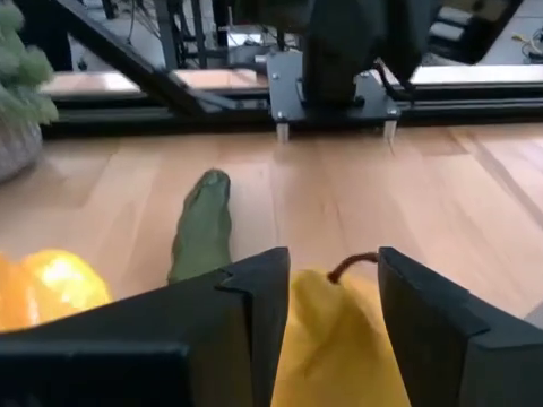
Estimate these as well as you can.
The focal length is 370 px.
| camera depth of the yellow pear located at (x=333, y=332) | 10.1 cm |
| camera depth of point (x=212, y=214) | 22.9 cm |
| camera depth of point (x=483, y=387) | 5.1 cm |
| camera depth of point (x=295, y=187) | 29.9 cm |
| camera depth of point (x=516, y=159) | 31.9 cm |
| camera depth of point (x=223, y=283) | 6.8 cm |
